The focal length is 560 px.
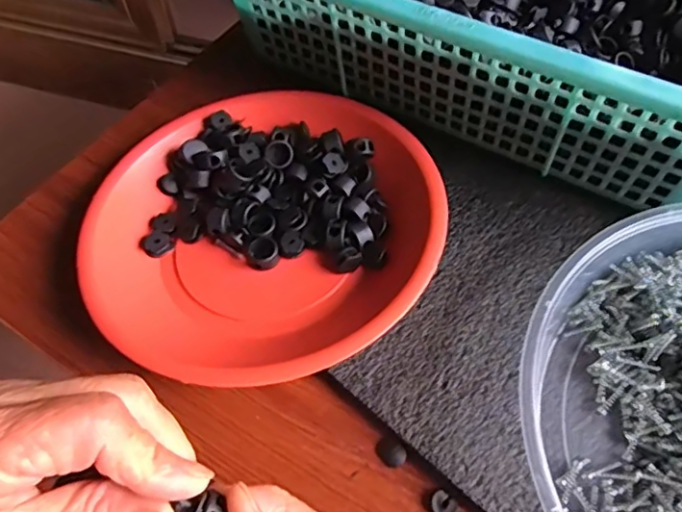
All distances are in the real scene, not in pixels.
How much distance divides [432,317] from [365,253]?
4.9 centimetres

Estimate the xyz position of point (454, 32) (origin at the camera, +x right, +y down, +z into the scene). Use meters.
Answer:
(0.055, -0.109, 0.276)

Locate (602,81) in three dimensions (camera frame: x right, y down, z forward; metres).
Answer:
(0.119, -0.079, 0.257)

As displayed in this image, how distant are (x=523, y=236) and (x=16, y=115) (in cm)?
153.9

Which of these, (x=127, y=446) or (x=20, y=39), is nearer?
(x=127, y=446)

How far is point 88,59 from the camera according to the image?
4.205 feet

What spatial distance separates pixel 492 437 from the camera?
265 mm

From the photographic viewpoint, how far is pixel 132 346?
0.898 feet

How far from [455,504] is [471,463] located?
0.064 feet

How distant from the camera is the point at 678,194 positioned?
29.7 cm

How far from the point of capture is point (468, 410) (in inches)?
10.74

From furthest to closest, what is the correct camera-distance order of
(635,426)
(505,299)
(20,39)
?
(20,39) → (505,299) → (635,426)

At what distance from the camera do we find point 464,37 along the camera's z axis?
0.276 m

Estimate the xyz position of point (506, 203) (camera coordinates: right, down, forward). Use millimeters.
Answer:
(99, -31, 339)

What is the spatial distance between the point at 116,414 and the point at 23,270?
0.207 meters

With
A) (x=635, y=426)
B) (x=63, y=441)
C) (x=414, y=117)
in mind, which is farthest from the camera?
(x=414, y=117)

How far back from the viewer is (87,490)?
182 mm

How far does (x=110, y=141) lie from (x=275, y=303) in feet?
0.587

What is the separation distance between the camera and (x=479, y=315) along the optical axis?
0.300 meters

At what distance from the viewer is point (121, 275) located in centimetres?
30.6

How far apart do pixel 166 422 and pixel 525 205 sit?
9.40 inches

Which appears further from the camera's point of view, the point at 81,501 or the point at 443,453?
the point at 443,453

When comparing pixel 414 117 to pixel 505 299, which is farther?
pixel 414 117
